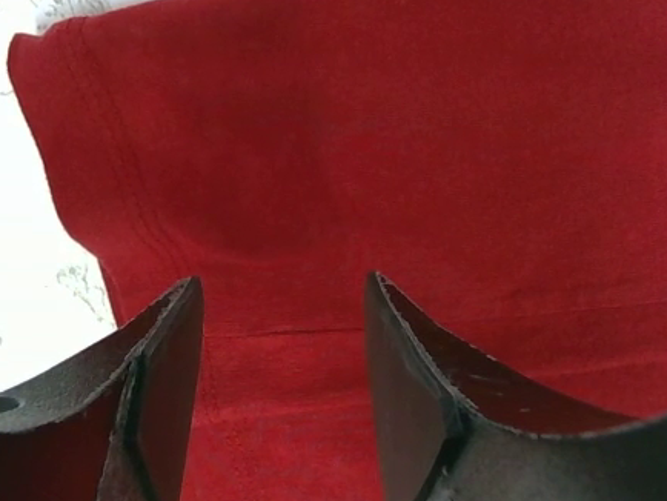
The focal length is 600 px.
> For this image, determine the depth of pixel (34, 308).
19.9 centimetres
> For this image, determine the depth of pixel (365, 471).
20.9 centimetres
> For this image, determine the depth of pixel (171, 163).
16.5 centimetres
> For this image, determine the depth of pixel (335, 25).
15.9 centimetres
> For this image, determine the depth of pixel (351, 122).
16.9 centimetres
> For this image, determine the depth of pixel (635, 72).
15.9 centimetres
